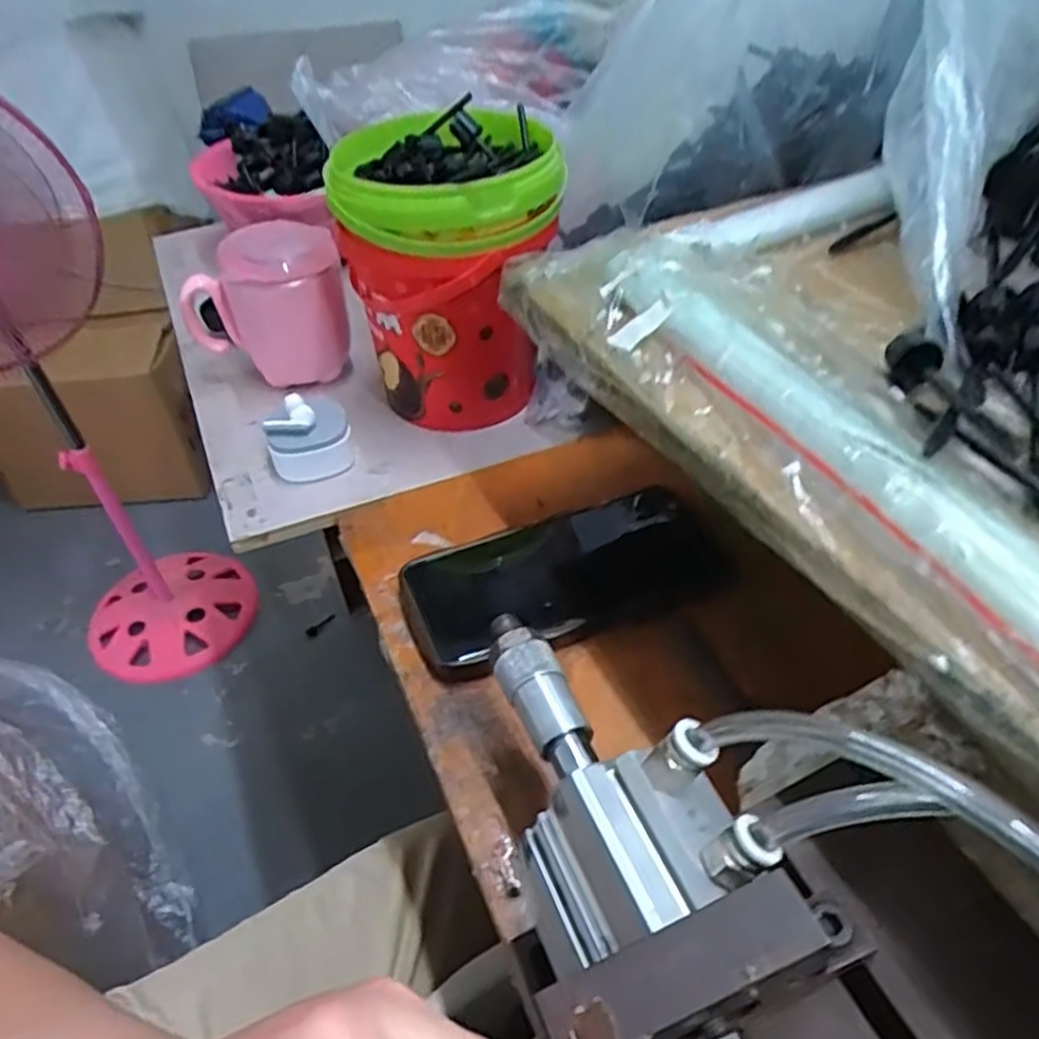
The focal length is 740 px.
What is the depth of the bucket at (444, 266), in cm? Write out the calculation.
Endpoints: (460, 101), (460, 431)
True size ≈ 21.0 cm
Size in pixels = 431 − 101 = 330 px
Depth = focal length × true size / size in pixels = 740 × 21.0 / 330 = 47.1 cm
